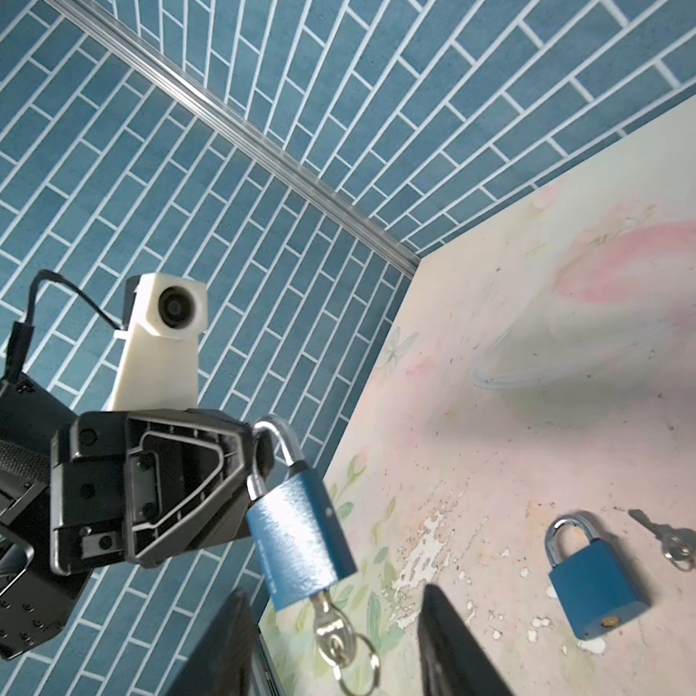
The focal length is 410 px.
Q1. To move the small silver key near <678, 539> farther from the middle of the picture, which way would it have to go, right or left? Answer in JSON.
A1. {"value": "right"}

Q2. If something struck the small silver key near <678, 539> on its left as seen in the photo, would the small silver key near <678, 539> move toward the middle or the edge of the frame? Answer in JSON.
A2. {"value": "the edge"}

